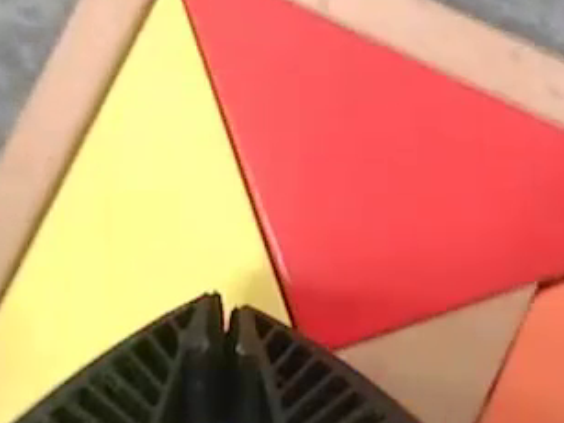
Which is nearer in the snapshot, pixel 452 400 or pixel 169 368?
pixel 169 368

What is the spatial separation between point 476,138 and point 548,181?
13 mm

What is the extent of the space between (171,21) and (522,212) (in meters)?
0.064

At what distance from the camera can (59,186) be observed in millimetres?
136

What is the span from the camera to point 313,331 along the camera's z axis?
132 mm

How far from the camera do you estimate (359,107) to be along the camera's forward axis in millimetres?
133

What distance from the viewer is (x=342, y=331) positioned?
0.433ft

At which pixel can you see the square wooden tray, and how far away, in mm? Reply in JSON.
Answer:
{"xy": [473, 61], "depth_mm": 132}

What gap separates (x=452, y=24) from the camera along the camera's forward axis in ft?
0.435

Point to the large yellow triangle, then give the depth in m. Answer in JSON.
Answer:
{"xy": [125, 230], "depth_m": 0.135}

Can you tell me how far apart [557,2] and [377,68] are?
3.4cm

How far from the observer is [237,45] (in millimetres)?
134

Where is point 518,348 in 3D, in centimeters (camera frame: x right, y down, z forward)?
(3.7, 2.1, 13.1)

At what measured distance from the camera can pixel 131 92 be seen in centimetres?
13.5

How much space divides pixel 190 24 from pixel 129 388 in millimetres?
61

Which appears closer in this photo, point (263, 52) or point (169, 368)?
point (169, 368)

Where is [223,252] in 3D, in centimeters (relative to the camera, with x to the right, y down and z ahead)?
(-0.9, 0.7, 13.3)

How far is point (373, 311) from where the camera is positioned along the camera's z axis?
0.132 metres
